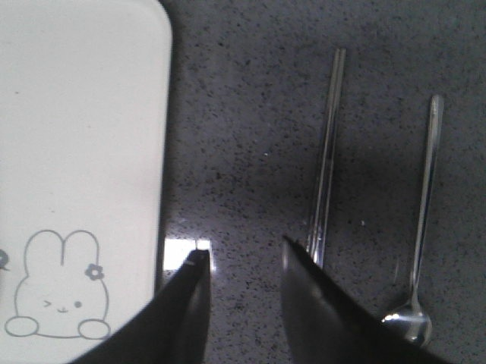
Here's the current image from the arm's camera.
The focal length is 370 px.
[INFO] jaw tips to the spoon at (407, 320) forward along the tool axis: 10.5 centimetres
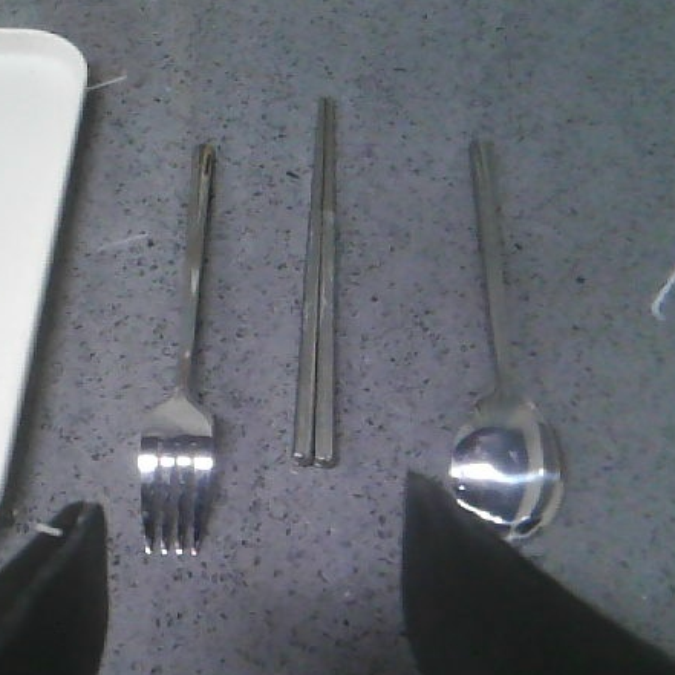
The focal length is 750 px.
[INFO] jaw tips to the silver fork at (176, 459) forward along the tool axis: 12.7 centimetres
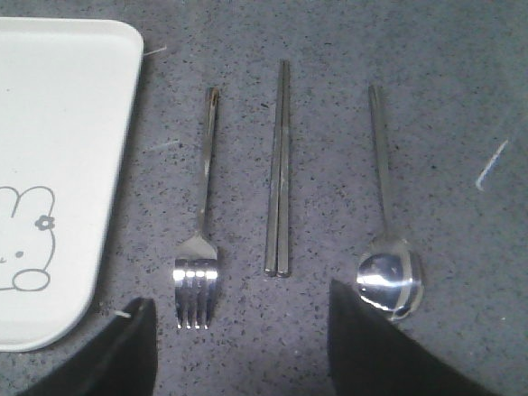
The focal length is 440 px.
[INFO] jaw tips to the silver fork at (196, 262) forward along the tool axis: 13.3 centimetres
